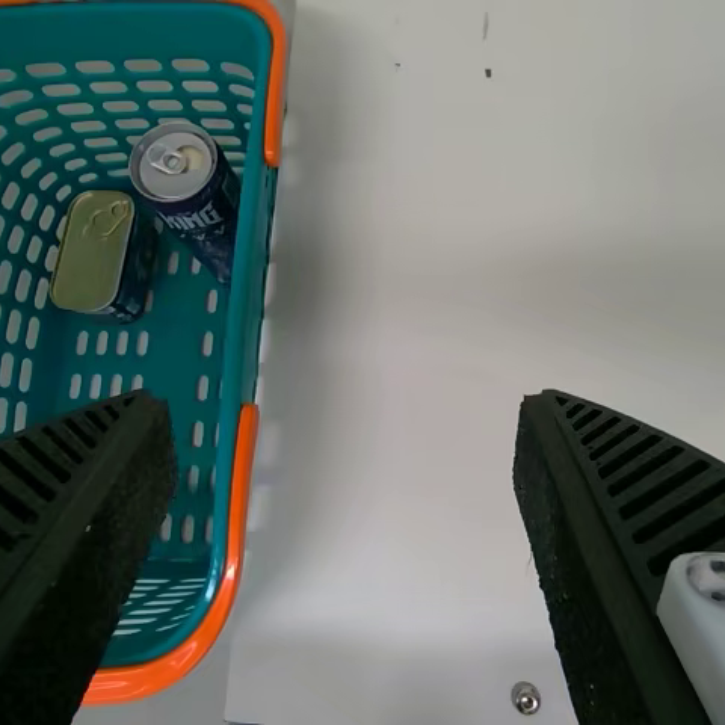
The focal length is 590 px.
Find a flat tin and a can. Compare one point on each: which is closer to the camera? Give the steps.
Flat tin: at (92, 254), depth ~ 45.7 cm
Can: at (177, 163), depth ~ 35.3 cm
Compare the depths: 35.3 < 45.7
Closer to the camera: can
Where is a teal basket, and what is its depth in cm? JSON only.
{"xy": [246, 302], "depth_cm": 27.9}
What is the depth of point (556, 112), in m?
0.36
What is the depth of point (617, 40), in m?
0.37
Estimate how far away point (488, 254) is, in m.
0.34
